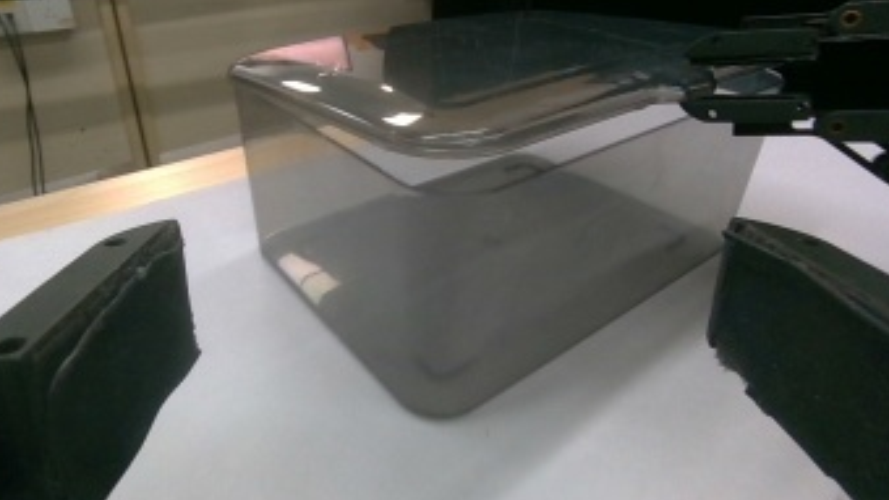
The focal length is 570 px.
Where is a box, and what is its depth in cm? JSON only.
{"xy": [495, 187], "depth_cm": 16.8}
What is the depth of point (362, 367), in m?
0.24
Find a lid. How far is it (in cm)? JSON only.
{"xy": [464, 85], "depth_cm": 20.4}
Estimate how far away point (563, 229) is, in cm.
19.9
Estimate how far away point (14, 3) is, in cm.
113.4
